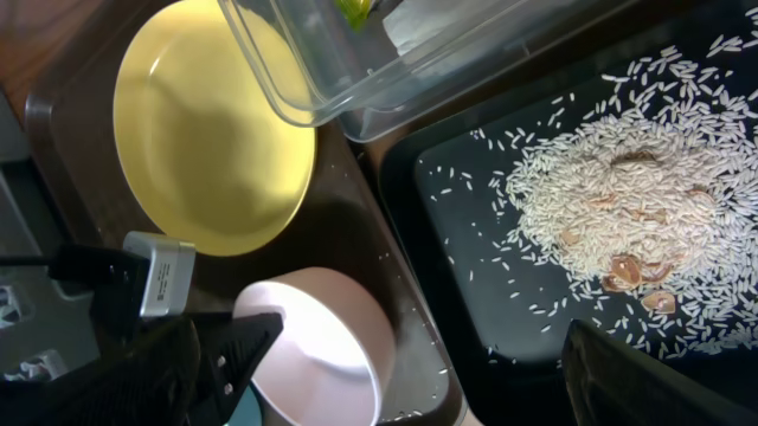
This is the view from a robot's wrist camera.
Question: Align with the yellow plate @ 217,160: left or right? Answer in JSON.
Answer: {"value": "left"}

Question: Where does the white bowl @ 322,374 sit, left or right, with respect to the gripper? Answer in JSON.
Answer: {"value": "left"}

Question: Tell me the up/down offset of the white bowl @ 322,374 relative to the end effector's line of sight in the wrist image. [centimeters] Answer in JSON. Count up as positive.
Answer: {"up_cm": -16.2}

